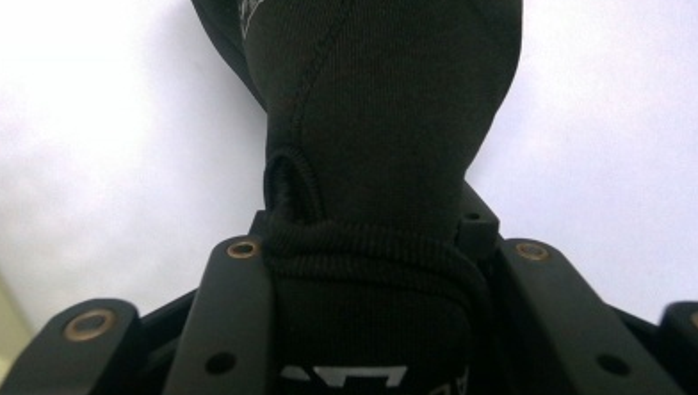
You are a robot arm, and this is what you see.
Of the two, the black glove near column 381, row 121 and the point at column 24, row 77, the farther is the point at column 24, row 77.
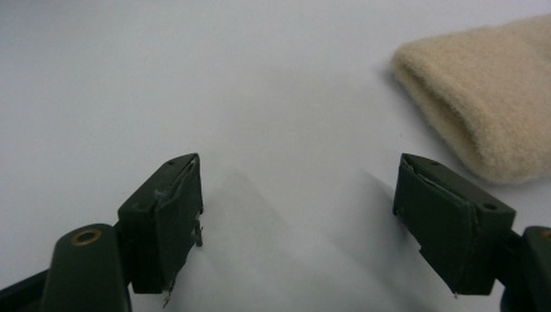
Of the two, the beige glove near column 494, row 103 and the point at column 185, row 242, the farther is the beige glove near column 494, row 103.
